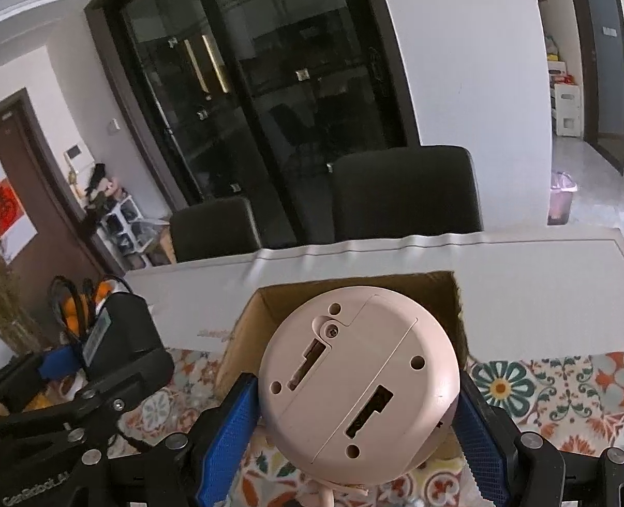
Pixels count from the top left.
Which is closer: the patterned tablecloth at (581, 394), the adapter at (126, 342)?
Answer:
The adapter sits closer.
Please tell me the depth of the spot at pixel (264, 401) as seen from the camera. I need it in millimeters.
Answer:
It's roughly 97 mm from the lens.
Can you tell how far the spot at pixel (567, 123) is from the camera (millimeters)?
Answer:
About 2400 mm.
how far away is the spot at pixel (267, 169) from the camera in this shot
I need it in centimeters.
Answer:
Close to 175.1 cm.
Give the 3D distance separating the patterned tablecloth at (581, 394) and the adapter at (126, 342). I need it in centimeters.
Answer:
About 45.2 cm apart.
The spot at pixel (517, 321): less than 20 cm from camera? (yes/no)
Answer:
no
